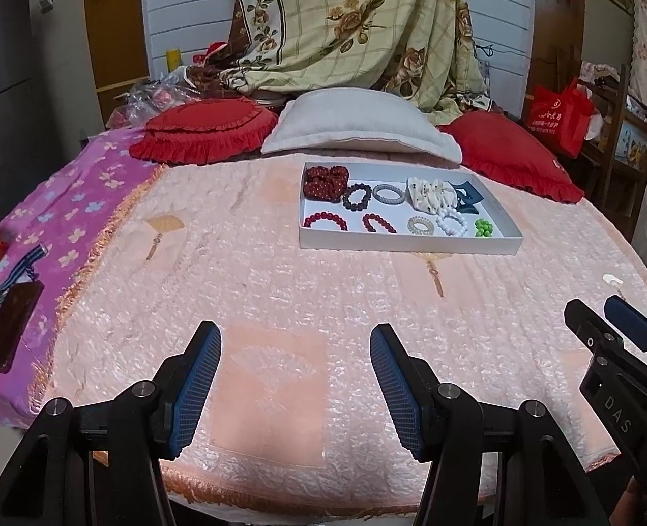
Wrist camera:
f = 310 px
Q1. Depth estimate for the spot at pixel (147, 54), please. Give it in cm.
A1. 100.6 cm

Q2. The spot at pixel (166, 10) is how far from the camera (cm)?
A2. 89.6 cm

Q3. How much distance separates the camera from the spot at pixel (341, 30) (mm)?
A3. 894 mm

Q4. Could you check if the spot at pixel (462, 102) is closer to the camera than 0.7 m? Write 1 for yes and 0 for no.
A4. 0

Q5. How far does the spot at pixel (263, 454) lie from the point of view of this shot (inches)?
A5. 8.4 in

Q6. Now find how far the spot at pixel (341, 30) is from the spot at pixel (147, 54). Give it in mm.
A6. 861 mm

